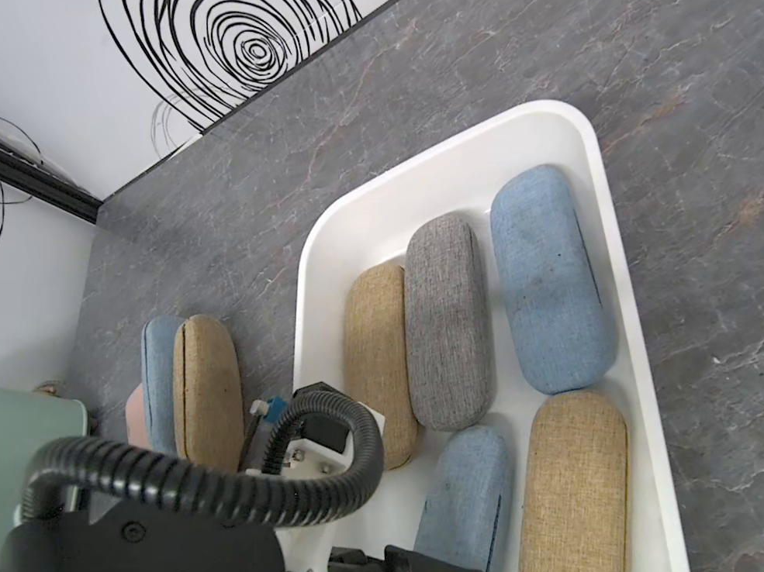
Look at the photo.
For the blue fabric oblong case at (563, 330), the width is 62 millimetres.
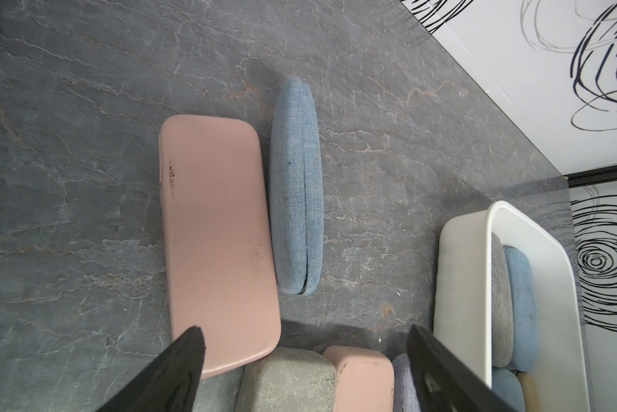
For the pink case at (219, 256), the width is 68 millimetres.
